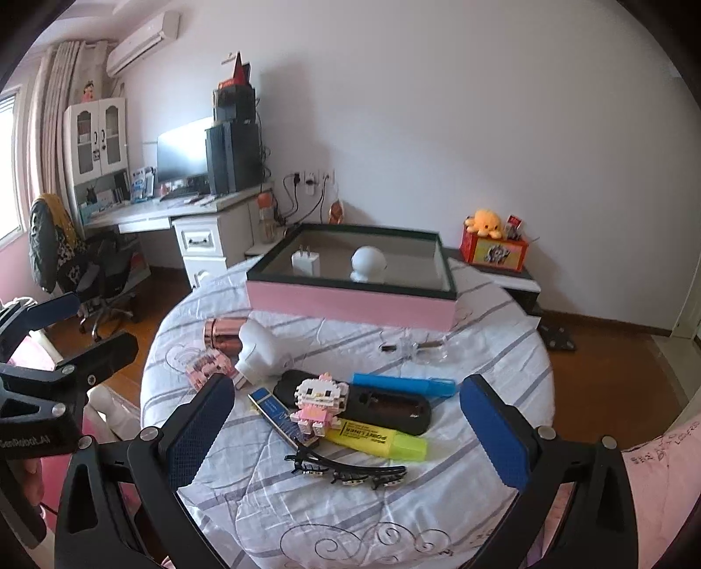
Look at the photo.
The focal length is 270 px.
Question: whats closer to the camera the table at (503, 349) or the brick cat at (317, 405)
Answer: the brick cat

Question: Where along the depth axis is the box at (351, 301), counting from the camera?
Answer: 33.7 cm

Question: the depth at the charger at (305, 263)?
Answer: 39.8 cm

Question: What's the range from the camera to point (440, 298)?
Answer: 31.2 cm

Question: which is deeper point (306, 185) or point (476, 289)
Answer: point (306, 185)

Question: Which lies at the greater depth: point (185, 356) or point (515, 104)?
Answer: point (515, 104)

